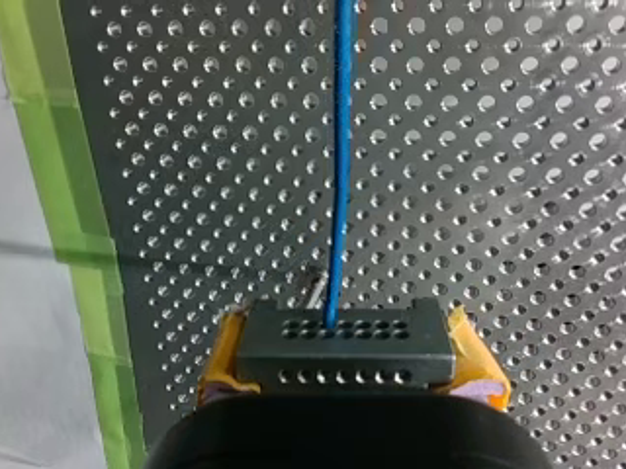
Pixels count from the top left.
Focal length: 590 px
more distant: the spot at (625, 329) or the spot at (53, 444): spot at (53, 444)
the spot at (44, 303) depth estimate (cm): 48
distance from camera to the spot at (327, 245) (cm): 39
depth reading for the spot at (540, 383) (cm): 39
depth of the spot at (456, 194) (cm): 35
